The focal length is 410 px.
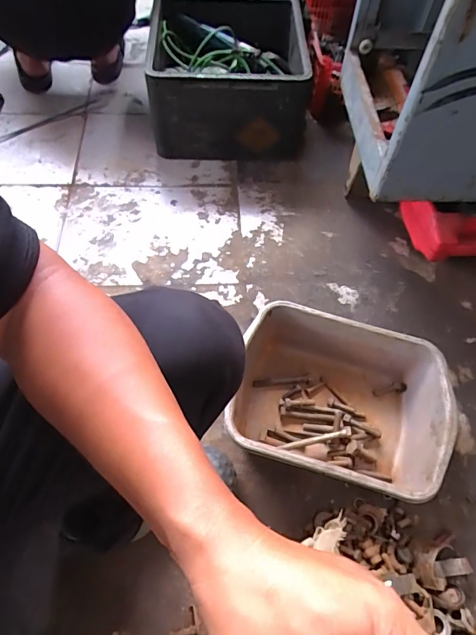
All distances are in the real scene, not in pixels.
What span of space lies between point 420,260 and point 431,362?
0.986ft

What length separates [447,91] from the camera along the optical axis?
21.34 inches

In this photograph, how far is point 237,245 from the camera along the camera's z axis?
901mm

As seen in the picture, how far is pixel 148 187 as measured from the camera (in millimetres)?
944

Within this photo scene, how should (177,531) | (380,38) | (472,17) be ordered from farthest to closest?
(380,38)
(472,17)
(177,531)

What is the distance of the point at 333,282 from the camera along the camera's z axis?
2.817 feet

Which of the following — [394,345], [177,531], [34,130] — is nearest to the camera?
[177,531]

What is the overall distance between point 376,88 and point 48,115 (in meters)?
0.78

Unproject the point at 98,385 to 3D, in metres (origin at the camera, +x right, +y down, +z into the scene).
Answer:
(-0.081, 0.039, 0.238)

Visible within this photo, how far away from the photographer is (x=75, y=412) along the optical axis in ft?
0.80

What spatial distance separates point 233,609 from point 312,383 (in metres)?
0.59

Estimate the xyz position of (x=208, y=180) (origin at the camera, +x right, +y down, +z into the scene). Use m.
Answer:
(-0.071, -0.326, 0.977)

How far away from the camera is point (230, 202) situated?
940 mm

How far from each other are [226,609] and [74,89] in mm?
1195

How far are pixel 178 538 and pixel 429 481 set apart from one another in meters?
0.51

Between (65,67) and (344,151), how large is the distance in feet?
2.41

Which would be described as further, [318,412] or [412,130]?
[318,412]

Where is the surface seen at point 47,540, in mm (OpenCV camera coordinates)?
(-215, 252, 463)

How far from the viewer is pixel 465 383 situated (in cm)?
76.1

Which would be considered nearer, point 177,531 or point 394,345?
point 177,531

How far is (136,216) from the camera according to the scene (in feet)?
2.99

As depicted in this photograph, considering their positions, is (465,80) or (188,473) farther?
(465,80)

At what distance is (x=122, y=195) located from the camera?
930 millimetres
